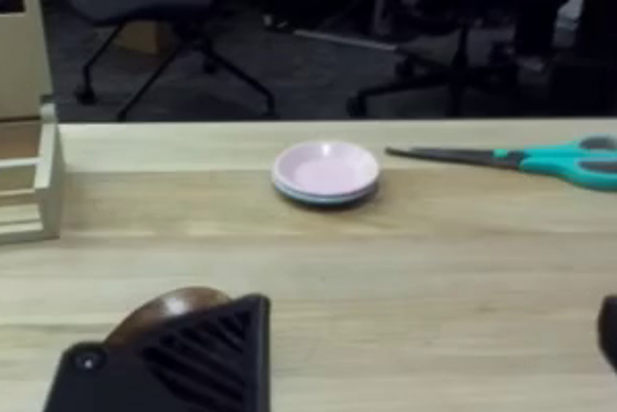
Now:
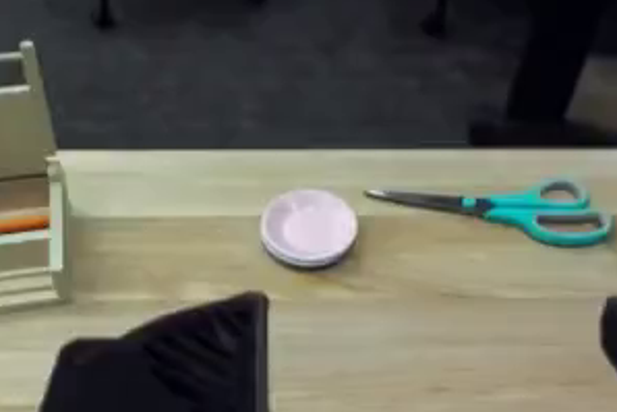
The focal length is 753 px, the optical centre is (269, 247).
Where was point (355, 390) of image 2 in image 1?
[384, 311]
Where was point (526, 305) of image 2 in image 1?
[578, 237]
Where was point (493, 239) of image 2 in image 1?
[532, 186]
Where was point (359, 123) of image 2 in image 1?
hidden
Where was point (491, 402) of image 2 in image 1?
[549, 322]
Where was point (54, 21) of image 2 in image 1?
hidden
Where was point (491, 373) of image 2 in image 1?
[546, 296]
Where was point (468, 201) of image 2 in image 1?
[500, 153]
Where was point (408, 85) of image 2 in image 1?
hidden
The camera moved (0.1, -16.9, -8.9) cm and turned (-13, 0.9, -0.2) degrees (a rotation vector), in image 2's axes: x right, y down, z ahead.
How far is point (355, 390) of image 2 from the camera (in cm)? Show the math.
In image 1: (384, 311)
Lens distortion: small
Corrected for the turn = (384, 311) rotated by (13, -0.9, 0.2) degrees = (373, 140)
Shift in y = 140 - 390 = -250 px
Pixels from centre = 140 - 247 = -107 px
Depth = (focal length · move down - pixels from centre · move ahead) / shift = (753 · (-16.9) - (-107) · (-8.9)) / (-250) = (-12725.7 - 952.3) / (-250) = -13678 / (-250) = 54.7 cm
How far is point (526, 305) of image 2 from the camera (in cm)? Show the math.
In image 1: (578, 237)
Lens distortion: small
Corrected for the turn = (578, 237) rotated by (13, -0.9, 0.2) degrees = (573, 64)
Shift in y = 64 - 305 = -241 px
Pixels from centre = 64 - 247 = -183 px
Depth = (focal length · move down - pixels from centre · move ahead) / shift = (753 · (-16.9) - (-183) · (-8.9)) / (-241) = (-12725.7 - 1628.7) / (-241) = -14354.4 / (-241) = 59.6 cm
